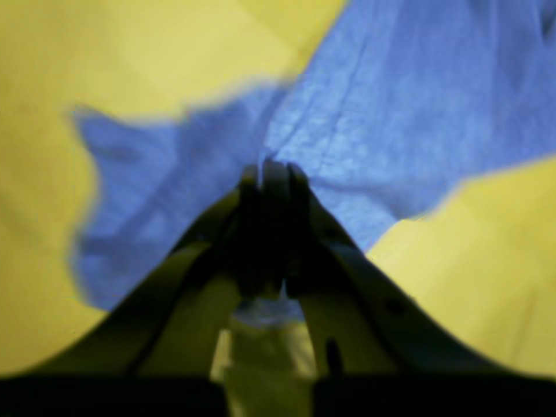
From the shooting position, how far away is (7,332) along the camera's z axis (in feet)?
0.753

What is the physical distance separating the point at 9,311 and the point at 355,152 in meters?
0.281

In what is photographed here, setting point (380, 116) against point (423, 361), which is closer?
point (423, 361)

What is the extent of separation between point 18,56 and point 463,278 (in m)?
0.345

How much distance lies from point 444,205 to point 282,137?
0.116 meters

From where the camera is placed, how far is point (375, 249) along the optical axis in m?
0.218

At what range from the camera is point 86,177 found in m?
0.221

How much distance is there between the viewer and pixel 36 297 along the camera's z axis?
22.8cm

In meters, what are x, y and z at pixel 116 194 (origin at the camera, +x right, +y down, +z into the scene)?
(-0.115, -0.010, 0.220)

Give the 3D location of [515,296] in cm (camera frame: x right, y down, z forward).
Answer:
(15.6, 5.8, 21.0)

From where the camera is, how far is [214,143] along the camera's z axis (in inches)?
8.45

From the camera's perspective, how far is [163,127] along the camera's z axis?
0.709 feet

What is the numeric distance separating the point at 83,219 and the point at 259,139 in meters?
0.140

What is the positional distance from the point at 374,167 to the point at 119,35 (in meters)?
0.196

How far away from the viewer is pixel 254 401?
8.72 inches

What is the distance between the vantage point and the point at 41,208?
22.2 centimetres

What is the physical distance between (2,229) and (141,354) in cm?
25.1

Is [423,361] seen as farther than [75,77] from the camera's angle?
No

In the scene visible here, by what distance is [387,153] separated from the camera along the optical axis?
0.693ft

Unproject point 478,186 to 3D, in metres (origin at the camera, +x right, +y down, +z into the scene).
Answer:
(0.131, -0.014, 0.209)

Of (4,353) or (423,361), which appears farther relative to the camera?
(4,353)
